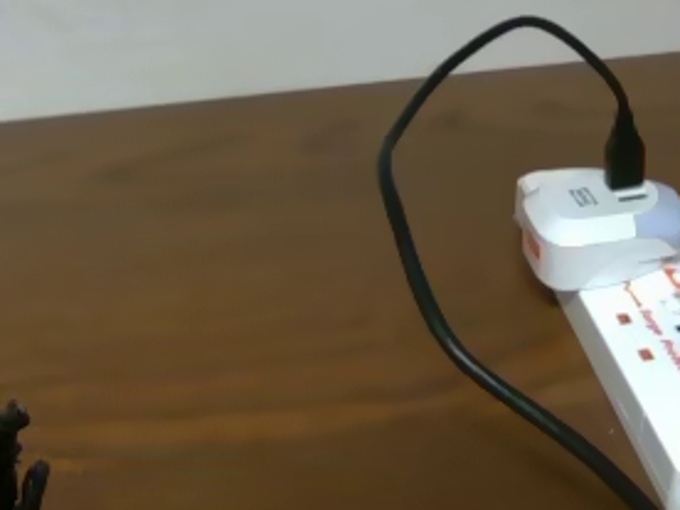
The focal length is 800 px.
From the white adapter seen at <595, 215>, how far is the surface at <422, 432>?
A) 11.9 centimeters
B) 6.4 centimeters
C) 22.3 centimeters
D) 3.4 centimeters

A

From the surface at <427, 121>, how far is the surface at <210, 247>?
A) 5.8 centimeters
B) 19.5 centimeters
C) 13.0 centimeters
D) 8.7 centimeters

B

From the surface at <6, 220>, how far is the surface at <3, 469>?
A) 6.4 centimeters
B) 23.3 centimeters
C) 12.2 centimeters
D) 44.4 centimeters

D

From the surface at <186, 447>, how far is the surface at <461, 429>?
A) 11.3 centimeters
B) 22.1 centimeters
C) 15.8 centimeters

A

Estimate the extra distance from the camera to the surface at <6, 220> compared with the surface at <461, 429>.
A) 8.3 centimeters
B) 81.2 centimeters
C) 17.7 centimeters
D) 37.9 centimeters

C

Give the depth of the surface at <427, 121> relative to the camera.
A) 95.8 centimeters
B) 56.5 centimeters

B

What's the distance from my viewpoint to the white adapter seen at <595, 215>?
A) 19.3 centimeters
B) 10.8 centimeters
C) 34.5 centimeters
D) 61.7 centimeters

C

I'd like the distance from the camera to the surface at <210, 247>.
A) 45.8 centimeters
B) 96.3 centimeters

A

